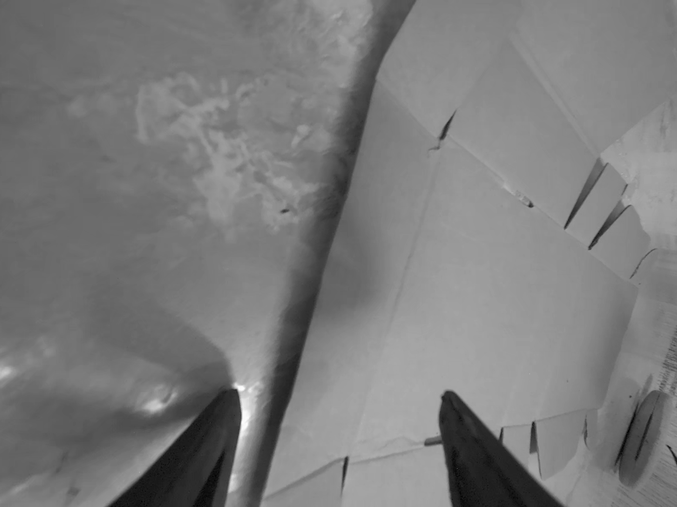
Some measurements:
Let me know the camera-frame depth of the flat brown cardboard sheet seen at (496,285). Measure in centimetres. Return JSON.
{"estimate_cm": 18}
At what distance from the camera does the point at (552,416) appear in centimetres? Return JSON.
{"estimate_cm": 28}
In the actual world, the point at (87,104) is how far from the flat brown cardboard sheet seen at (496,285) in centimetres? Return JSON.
{"estimate_cm": 20}
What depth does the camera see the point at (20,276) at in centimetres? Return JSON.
{"estimate_cm": 7}
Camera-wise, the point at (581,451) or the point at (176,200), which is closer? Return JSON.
{"estimate": "point at (176,200)"}
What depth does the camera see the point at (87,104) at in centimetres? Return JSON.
{"estimate_cm": 7}
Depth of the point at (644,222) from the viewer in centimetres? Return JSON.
{"estimate_cm": 33}
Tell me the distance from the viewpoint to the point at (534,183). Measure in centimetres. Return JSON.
{"estimate_cm": 18}
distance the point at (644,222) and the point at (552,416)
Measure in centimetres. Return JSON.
{"estimate_cm": 23}
